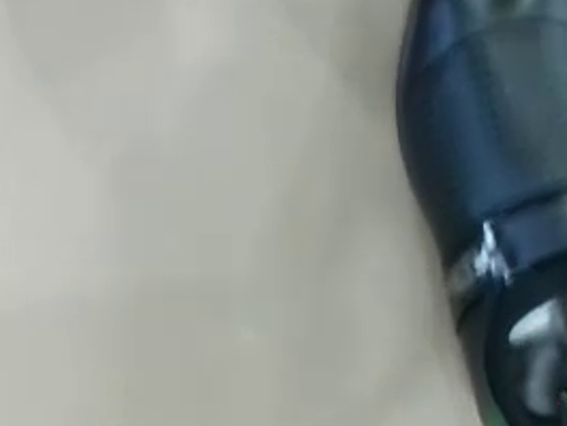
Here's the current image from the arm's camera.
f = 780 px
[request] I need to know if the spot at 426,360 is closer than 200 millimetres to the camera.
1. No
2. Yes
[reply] 1
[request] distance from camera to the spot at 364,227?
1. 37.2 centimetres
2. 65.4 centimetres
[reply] 1
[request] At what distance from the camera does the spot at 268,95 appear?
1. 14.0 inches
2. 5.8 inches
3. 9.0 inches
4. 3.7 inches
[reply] 1
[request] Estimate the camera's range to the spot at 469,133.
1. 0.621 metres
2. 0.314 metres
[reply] 2
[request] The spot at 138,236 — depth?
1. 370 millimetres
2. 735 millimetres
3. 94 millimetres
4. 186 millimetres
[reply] 1
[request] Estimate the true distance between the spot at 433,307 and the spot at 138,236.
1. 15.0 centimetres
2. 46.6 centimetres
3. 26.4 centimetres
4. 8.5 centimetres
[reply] 1
